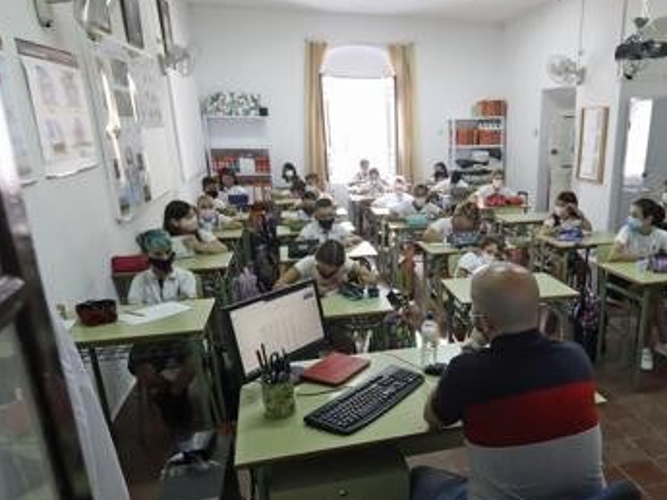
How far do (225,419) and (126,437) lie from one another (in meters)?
0.67

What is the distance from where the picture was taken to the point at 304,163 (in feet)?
31.3

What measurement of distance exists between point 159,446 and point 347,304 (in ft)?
4.51

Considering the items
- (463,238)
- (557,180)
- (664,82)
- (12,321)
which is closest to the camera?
(12,321)

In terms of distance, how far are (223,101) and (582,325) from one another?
7.32m

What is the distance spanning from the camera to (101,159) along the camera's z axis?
4.11 m

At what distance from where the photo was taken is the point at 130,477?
2.97 meters

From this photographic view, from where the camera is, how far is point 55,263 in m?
3.12

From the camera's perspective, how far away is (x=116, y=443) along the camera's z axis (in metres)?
3.34

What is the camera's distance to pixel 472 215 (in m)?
4.52

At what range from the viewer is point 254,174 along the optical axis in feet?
30.4

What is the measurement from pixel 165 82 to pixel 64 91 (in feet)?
10.3

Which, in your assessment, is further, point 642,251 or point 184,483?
point 642,251

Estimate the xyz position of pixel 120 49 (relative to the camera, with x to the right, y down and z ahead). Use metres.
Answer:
(-1.72, -1.71, 4.72)

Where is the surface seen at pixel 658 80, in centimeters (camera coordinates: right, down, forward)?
(421, -222, 575)

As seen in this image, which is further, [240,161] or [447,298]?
[240,161]

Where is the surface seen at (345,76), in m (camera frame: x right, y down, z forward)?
(0.31, -3.29, 9.59)

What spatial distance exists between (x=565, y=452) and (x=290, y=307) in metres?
1.26

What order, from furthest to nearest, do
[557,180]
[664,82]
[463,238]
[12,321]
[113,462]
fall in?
[557,180] > [664,82] > [463,238] > [113,462] > [12,321]

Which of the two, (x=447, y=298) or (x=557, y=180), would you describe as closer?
(x=447, y=298)

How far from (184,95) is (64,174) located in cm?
472

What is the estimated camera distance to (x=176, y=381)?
3337 mm

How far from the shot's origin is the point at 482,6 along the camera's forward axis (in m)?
7.96
